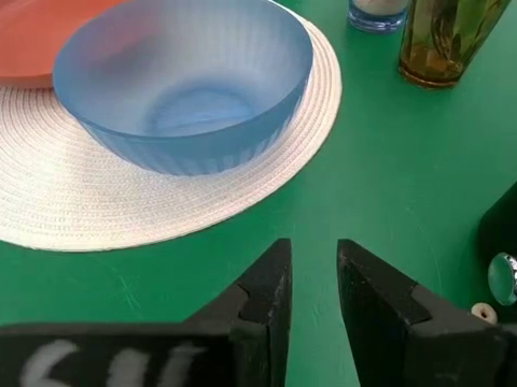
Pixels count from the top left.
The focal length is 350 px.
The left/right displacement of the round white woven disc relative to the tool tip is 0.194 meters to the left.
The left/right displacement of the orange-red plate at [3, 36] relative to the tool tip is 0.295 meters to the left.
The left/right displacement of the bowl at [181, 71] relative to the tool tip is 0.099 meters to the left.
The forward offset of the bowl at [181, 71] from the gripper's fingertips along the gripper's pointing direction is 0.235 meters.
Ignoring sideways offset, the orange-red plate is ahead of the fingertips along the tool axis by 0.293 meters.
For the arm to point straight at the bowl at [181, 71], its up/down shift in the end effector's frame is 0.050 meters up.
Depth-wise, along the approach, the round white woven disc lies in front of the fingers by 0.146 meters.
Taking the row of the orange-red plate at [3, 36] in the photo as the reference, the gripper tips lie below it.
